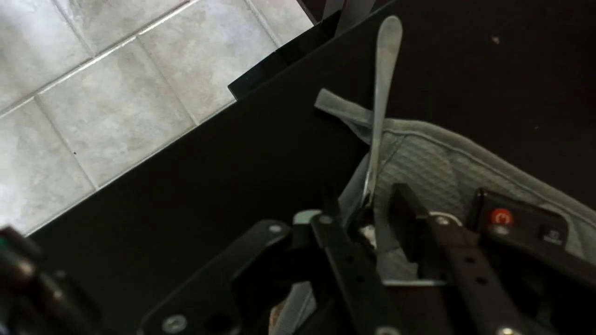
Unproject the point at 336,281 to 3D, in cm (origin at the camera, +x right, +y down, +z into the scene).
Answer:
(0.9, 2.9, 8.8)

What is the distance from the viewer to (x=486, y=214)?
0.488 ft

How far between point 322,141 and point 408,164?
0.046m

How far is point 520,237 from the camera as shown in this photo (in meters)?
0.116

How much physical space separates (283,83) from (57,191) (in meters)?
0.935

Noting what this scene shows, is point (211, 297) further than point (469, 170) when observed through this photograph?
No

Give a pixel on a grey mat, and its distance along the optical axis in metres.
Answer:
(419,153), 0.172 metres

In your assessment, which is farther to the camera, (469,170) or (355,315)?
(469,170)

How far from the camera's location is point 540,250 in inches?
4.28

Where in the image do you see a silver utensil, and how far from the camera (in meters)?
(382, 82), 0.183 meters

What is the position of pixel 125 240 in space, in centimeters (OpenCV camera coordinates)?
(-8.9, 3.7, 17.4)

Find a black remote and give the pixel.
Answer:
[521,217]

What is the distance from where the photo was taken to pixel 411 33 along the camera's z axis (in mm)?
196

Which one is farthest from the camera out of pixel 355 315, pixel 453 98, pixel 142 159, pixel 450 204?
pixel 142 159

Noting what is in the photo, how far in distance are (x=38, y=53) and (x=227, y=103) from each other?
20.06 inches

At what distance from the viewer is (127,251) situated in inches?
6.83

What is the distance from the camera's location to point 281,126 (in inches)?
7.24

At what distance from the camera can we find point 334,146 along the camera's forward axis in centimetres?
18.4

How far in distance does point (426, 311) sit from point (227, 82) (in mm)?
908

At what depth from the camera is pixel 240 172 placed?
180 millimetres
